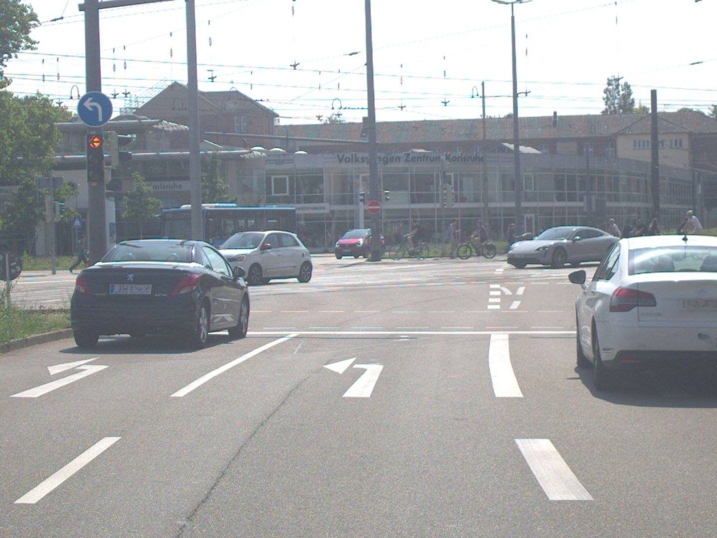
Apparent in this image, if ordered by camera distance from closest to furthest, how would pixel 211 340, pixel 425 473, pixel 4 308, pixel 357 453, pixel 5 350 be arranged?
pixel 425 473 → pixel 357 453 → pixel 5 350 → pixel 211 340 → pixel 4 308

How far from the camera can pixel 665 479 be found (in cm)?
1060

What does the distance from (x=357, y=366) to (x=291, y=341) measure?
4.24 meters

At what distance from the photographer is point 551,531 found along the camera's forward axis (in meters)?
8.88

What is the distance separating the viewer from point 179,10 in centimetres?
2844

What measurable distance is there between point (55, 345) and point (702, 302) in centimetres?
975

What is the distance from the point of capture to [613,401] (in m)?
15.4

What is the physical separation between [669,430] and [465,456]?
7.49ft

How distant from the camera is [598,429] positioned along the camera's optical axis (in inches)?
522

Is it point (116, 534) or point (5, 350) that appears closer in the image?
point (116, 534)

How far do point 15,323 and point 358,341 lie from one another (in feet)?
15.4

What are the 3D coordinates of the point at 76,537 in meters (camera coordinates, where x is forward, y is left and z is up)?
(8.43, 1.39, -1.32)

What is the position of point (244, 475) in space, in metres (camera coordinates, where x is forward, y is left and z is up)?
(10.71, 0.71, -1.28)

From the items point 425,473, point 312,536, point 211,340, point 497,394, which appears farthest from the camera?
point 211,340

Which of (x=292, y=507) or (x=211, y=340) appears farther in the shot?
(x=211, y=340)

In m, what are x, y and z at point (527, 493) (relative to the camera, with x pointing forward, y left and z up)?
(10.02, -0.98, -1.30)

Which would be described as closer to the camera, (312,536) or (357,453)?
(312,536)

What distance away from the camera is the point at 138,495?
9.84 m

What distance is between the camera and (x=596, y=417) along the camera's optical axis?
14.0m

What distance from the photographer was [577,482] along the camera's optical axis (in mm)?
10532

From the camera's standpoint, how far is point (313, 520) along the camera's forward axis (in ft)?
29.2

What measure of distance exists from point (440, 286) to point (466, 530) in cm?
3331

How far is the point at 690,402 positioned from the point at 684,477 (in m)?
4.62
